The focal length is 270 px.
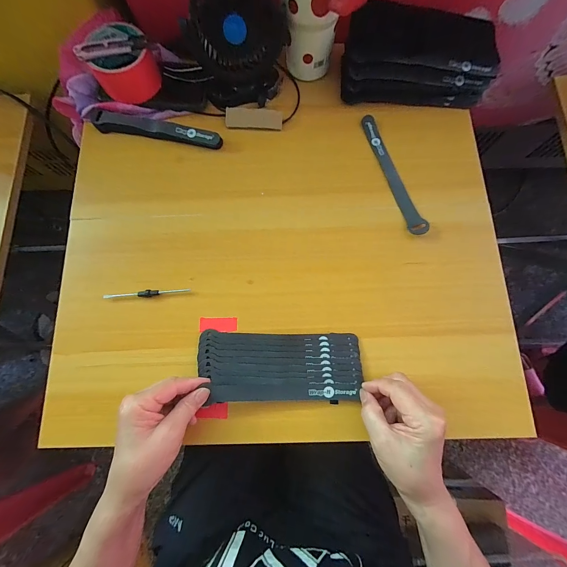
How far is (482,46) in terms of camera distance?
35.8cm

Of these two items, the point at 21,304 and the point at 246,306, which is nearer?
the point at 246,306

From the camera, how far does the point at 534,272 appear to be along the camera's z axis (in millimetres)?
875

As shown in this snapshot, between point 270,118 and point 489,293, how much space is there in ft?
1.271

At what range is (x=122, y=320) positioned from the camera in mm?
355

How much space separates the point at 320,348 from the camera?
32.9 cm

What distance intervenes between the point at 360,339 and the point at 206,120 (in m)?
0.386

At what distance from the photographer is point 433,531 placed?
246 mm

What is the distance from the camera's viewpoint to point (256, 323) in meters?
0.344

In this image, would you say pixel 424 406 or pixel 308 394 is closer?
pixel 424 406

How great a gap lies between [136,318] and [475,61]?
57.1 cm

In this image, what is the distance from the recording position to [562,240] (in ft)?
2.672

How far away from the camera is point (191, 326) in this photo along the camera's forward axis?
13.83 inches

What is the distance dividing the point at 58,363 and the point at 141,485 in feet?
0.690

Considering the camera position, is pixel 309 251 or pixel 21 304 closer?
pixel 309 251

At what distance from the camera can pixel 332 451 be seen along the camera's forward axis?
1.260 feet

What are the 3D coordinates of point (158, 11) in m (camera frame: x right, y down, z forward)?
(-0.188, -0.411, 0.401)

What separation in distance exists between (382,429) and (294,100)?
18.20 inches

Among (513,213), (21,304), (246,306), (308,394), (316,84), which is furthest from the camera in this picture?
(513,213)

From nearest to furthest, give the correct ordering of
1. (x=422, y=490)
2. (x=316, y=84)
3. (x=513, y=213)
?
1. (x=422, y=490)
2. (x=316, y=84)
3. (x=513, y=213)

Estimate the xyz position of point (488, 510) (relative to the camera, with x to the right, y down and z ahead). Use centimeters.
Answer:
(50.4, 55.6, 65.0)

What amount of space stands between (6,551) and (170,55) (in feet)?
4.546

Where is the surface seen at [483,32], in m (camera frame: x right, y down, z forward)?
(0.275, -0.344, 0.364)
